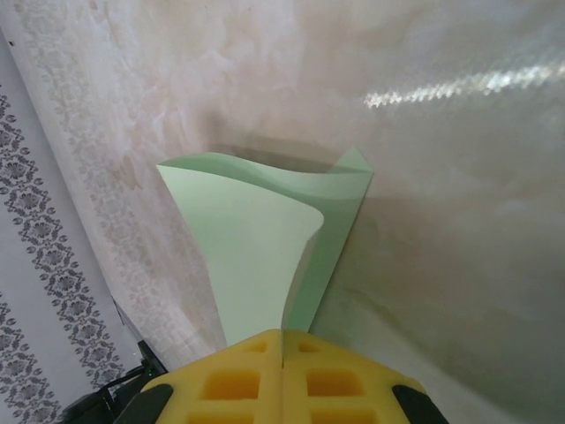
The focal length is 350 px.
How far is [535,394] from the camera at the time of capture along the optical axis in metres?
0.07

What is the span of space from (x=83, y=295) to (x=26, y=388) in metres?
0.19

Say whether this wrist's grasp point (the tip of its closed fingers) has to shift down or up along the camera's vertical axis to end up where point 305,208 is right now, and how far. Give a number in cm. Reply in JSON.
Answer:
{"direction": "up", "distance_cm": 3.7}

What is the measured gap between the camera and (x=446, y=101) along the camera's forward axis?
63 mm

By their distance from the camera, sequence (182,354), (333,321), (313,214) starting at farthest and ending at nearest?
(182,354) > (333,321) > (313,214)

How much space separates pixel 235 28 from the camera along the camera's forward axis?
101 millimetres

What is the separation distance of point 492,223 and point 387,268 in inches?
1.16

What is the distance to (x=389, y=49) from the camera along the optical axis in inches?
2.66

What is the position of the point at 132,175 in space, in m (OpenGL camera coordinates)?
(-0.107, 0.029, -0.247)

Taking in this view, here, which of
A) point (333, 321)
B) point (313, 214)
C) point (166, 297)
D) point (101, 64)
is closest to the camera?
point (313, 214)

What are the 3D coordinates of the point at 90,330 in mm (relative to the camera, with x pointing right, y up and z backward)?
(-390, -233, -698)

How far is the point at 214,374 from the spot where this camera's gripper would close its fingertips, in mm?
28

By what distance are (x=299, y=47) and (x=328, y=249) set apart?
53 mm

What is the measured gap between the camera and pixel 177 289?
26.2 cm

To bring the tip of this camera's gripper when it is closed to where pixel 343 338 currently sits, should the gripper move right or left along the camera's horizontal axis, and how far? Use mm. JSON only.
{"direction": "right", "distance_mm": 19}

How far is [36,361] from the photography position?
2.131ft

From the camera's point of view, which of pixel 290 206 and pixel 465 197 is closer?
pixel 465 197

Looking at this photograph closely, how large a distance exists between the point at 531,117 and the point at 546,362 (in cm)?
4.6

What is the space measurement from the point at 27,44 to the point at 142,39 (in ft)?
1.22

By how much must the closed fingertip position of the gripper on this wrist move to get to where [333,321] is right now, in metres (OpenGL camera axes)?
(0.016, 0.000, -0.022)

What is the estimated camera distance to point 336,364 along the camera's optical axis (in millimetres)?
71

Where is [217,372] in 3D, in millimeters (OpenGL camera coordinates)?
(-13, -31, -70)

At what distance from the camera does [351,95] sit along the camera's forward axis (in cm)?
7.8

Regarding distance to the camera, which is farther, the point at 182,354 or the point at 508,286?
the point at 182,354

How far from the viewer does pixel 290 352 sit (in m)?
0.08

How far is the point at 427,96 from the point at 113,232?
41.4 cm

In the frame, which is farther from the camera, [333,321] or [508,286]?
[333,321]
